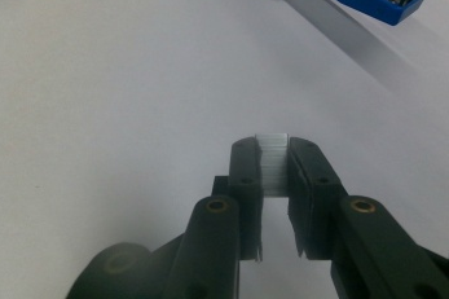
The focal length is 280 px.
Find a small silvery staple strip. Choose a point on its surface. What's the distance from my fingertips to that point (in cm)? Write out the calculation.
Where the fingertips would meet: pixel (269, 159), depth ~ 11.2 cm
Small silvery staple strip: pixel (273, 165), depth ~ 9.1 cm
Ahead = object depth - fingertip depth = 9.1 - 11.2 = -2.1 cm
Right of the fingertips ~ 0.0 cm
Down from the fingertips ~ 0.1 cm
Distance = sqrt(ahead**2 + right**2 + down**2) = sqrt((-2.1)**2 + 0.0**2 + 0.1**2) = 2.1 cm
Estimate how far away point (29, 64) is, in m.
0.188
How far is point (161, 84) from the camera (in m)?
0.180
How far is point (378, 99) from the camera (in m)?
0.173
